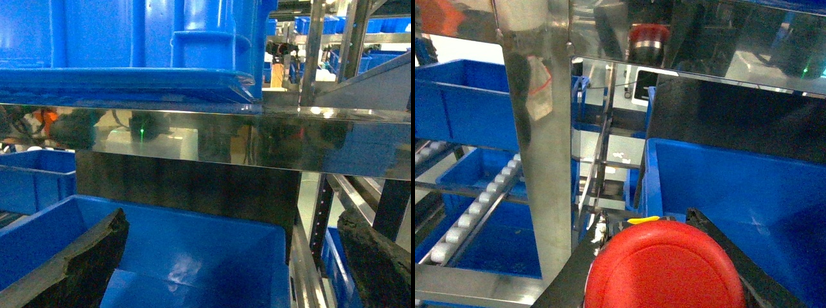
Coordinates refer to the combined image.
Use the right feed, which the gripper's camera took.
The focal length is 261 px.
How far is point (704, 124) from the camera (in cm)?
46.2
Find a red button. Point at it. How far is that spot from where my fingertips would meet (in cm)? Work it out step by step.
Where the fingertips would meet: pixel (648, 218), depth ~ 10.0 cm
Red button: pixel (664, 267), depth ~ 6.3 cm
Forward = object depth - fingertip depth = 6.3 - 10.0 = -3.7 cm
Right of the fingertips ~ 0.1 cm
Down from the fingertips ~ 0.3 cm
Total distance = sqrt(forward**2 + right**2 + down**2) = sqrt((-3.7)**2 + 0.1**2 + 0.3**2) = 3.7 cm
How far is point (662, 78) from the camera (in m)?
0.428
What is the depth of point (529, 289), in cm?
36.9
